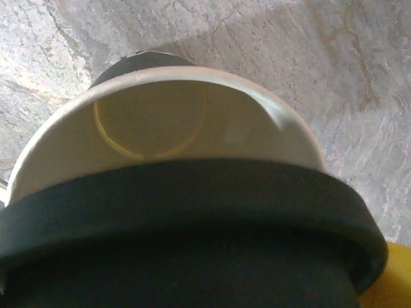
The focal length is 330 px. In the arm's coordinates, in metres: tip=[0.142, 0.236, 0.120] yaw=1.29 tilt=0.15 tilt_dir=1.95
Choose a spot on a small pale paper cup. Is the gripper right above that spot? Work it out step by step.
Small pale paper cup: pixel (155, 124)
Spot straight below the gripper: (154, 131)
Offset right in the picture ≈ 0.002 m
Offset up in the picture ≈ 0.005 m
Picture right, in the arm's axes = (cos(yaw), sin(yaw)) = (cos(1.29), sin(1.29)) = (0.277, 0.961)
Picture up, in the arm's axes = (-sin(yaw), cos(yaw)) = (-0.961, 0.277)
Move = offset right * picture right + offset up * picture up = 0.002 * (0.277, 0.961) + 0.005 * (-0.961, 0.277) = (-0.004, 0.003) m
New position = tip + move = (0.142, 0.236) + (-0.004, 0.003) = (0.138, 0.239) m
Distance to move = sqrt((-0.004)^2 + 0.003^2) = 0.005 m
Lined up (within 0.02 m)? 0.005 < 0.02, so yes
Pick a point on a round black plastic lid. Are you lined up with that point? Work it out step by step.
Round black plastic lid: pixel (172, 219)
Spot straight below the gripper: (154, 131)
Offset right in the picture ≈ -0.004 m
Offset up in the picture ≈ 0.035 m (measured parallel to the ground, though from here the point appears below the landing spot)
Picture right, in the arm's axes = (cos(yaw), sin(yaw)) = (cos(1.29), sin(1.29)) = (0.277, 0.961)
Picture up, in the arm's axes = (-sin(yaw), cos(yaw)) = (-0.961, 0.277)
Move = offset right * picture right + offset up * picture up = -0.004 * (0.277, 0.961) + 0.035 * (-0.961, 0.277) = (-0.035, 0.006) m
New position = tip + move = (0.142, 0.236) + (-0.035, 0.006) = (0.107, 0.242) m
Distance to move = sqrt((-0.035)^2 + 0.006^2) = 0.036 m
Lined up (within 0.02 m)? 0.036 >= 0.02, so no
